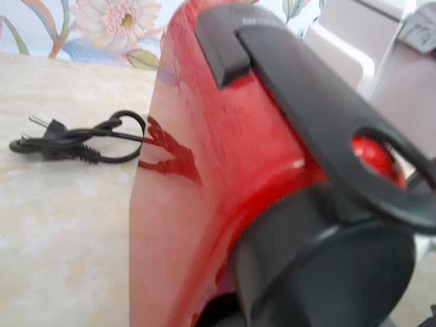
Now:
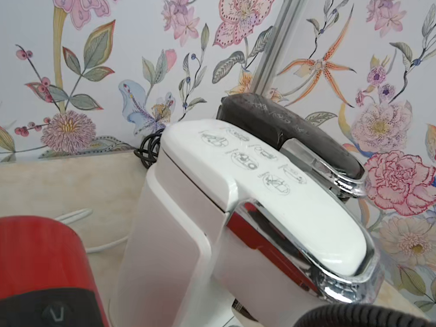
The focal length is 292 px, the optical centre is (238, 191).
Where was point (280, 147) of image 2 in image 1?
out of view
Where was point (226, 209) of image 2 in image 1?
[401, 18]
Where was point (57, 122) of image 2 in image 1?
hidden
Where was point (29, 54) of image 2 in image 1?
out of view
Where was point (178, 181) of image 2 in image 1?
[347, 12]
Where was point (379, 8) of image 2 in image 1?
out of view
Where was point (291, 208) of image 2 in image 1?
out of view
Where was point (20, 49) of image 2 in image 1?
out of view
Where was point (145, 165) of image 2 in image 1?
hidden
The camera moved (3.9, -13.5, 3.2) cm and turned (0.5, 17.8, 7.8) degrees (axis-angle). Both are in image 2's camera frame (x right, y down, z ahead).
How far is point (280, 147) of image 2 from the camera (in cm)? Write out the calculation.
Same point in image 1: out of view, so can't triangulate
Depth by eye ≈ 32.2 cm
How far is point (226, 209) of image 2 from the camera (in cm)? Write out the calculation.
Same point in image 1: (401, 18)
Lens distortion: small, but non-square pixels can throw off triangulation
Depth by eye ≈ 20.0 cm
